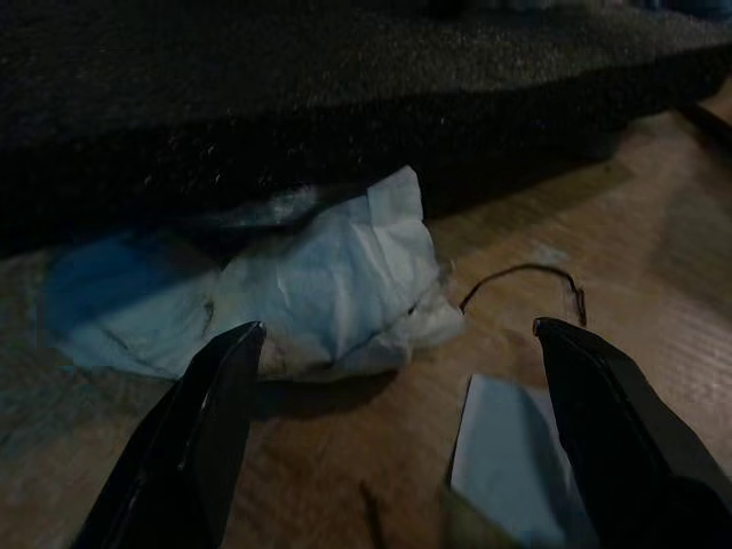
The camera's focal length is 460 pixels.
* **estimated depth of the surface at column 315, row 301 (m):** 0.12
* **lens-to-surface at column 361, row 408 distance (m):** 0.13
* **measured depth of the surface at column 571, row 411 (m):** 0.08
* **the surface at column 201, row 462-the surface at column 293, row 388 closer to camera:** surface at column 201, row 462
